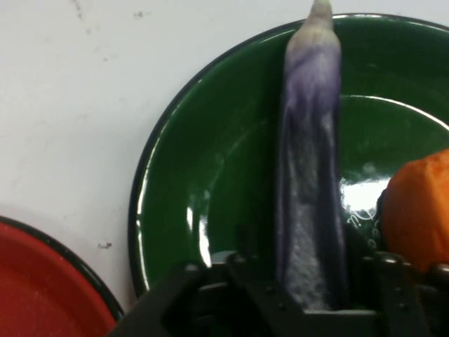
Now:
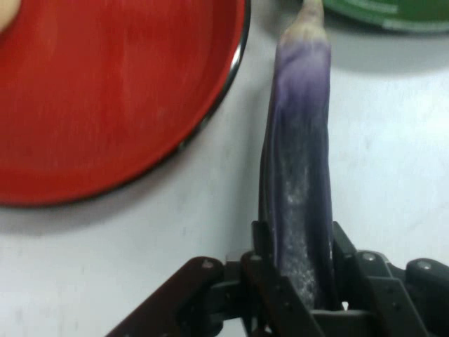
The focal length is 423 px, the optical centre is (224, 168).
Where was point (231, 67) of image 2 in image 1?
out of view
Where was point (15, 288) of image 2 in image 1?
out of view
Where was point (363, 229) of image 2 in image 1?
out of view
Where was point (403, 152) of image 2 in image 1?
out of view
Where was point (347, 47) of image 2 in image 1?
out of view
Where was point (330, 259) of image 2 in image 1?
moved
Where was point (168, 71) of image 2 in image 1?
out of view
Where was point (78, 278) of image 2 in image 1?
out of view
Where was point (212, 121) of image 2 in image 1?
out of view
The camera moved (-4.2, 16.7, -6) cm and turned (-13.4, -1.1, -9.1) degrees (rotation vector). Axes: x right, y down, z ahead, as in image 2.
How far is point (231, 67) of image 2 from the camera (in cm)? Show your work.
In image 1: out of view, so can't triangulate
Depth by eye ≈ 23.8 cm
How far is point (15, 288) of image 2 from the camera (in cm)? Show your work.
In image 1: out of view, so can't triangulate
Depth by eye ≈ 25.4 cm
